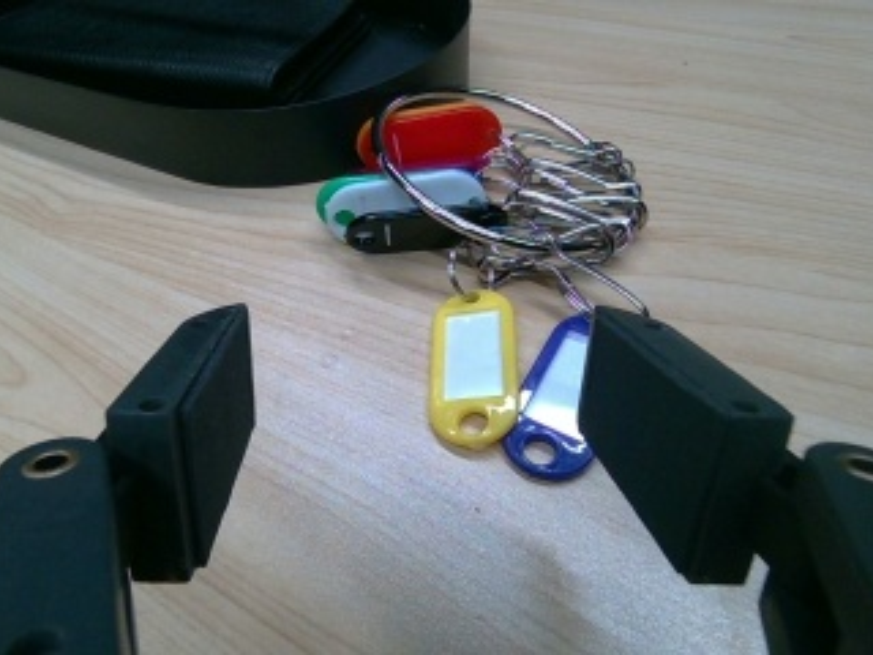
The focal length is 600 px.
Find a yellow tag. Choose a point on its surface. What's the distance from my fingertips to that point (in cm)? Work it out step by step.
Where the fingertips would meet: pixel (416, 361), depth ≈ 11.2 cm
Yellow tag: pixel (473, 410), depth ≈ 13.9 cm
Ahead = object depth - fingertip depth = 13.9 - 11.2 = 2.7 cm
Right of the fingertips ≈ 1.5 cm
Down from the fingertips ≈ 1.3 cm
Straight-line distance = √(ahead² + right² + down²) = √(2.7² + 1.5² + 1.3²) = 3.4 cm
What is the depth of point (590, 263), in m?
0.17
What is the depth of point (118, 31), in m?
0.28
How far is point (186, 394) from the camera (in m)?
0.07
